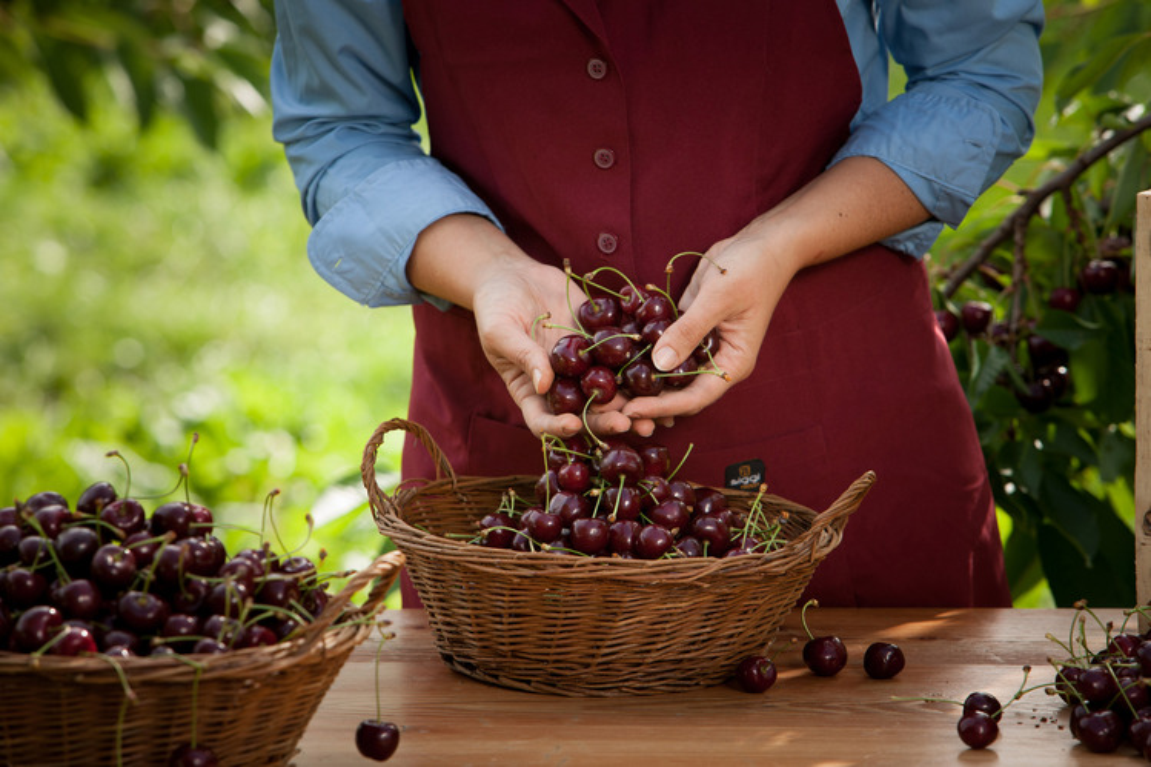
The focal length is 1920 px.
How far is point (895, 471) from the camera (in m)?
1.538
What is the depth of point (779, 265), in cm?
140.2
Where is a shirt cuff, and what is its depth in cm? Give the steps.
Position in the image: (388, 229)
Opposite edges: (328, 282), (451, 172)
Span in the image = √((451 - 328)² + (282 - 172)²) = 165 px
Actual span ≈ 12.7 cm
Distance = focal length · actual span / span in the image = 1920 · 12.7 / 165 = 147.8 cm
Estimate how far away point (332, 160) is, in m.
1.531
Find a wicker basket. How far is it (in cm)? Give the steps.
Position in the image: (592, 595)
Opposite edges: (407, 567), (786, 614)
Span in the image = √((786 - 407)² + (614 - 567)²) = 382 px
Actual span ≈ 24.5 cm
Distance = focal length · actual span / span in the image = 1920 · 24.5 / 382 = 123.1 cm
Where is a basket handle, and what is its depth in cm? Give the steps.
Position in the image: (354, 586)
Opposite edges: (301, 647), (403, 555)
Span in the image = √((403 - 301)² + (647 - 555)²) = 137 px
Actual span ≈ 7.8 cm
Distance = focal length · actual span / span in the image = 1920 · 7.8 / 137 = 109.3 cm
